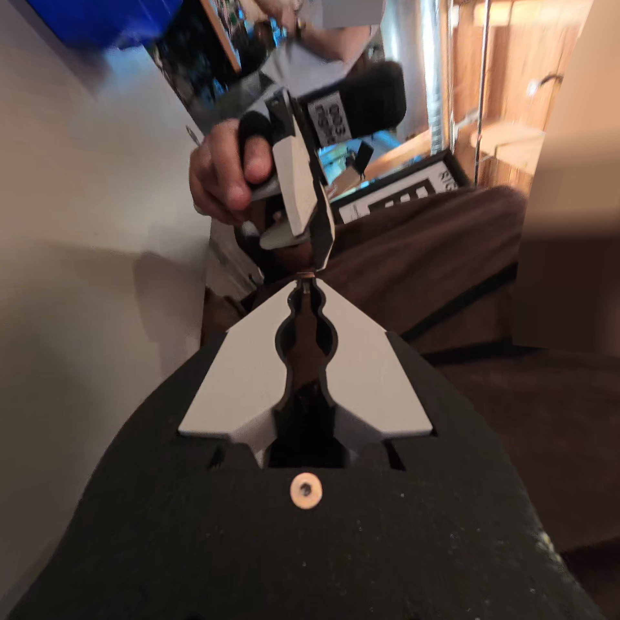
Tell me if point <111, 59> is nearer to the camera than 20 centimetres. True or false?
false

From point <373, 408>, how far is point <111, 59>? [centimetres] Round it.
49

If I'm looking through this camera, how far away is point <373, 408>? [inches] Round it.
3

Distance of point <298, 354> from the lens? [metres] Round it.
0.31

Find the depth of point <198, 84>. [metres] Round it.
2.24

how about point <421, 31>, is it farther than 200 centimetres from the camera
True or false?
true

